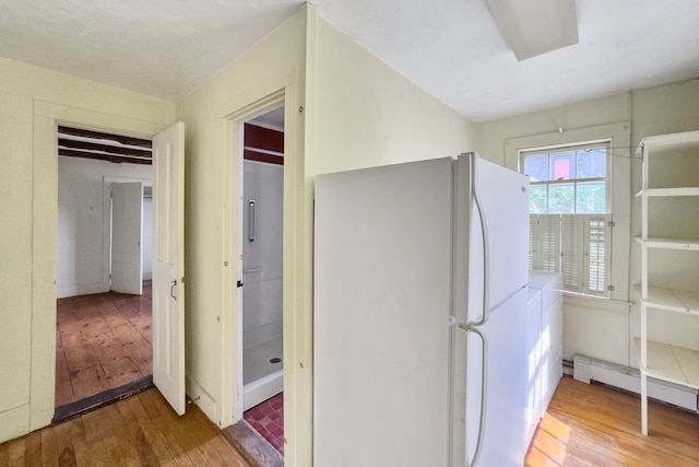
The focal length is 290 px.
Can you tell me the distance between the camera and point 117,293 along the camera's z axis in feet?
17.1

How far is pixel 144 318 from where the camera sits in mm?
3955

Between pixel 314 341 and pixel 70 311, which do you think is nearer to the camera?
pixel 314 341

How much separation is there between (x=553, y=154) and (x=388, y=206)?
2.57 m

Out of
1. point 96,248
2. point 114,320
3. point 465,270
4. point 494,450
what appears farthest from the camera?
point 96,248

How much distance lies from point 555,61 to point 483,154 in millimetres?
1250

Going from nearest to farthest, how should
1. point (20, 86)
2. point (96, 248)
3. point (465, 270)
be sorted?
point (465, 270) < point (20, 86) < point (96, 248)

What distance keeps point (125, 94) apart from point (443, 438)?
298cm

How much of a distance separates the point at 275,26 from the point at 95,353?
3.50m

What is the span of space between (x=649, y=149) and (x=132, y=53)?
3481mm

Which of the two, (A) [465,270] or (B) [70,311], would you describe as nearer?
(A) [465,270]

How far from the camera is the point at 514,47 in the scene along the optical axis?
161 cm

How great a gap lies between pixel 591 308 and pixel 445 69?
2.43m

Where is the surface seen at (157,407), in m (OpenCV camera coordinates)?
(-1.45, 1.31, 2.15)

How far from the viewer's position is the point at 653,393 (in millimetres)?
2229

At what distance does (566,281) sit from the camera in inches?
105

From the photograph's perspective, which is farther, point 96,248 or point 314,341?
point 96,248

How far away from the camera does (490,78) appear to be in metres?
2.06

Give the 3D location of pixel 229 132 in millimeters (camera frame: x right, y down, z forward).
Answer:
(-793, -667, 1892)

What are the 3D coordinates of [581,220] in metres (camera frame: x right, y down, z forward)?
(2.10, -0.12, 2.58)

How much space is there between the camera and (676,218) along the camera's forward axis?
2.17 metres

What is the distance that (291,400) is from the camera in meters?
1.43

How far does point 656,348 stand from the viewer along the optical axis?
2189 millimetres
